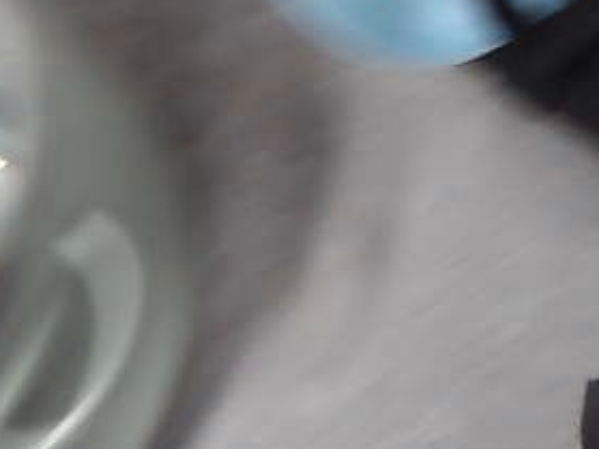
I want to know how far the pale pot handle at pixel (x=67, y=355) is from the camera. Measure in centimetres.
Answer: Approximately 29.8 centimetres.
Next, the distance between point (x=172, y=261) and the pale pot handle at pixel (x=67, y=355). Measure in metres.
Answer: approx 0.073 metres
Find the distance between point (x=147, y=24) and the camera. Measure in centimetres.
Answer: 46.5 centimetres, roughly.
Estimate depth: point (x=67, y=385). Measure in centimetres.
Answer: Roughly 29.6 centimetres.
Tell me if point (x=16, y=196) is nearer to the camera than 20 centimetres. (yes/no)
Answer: no
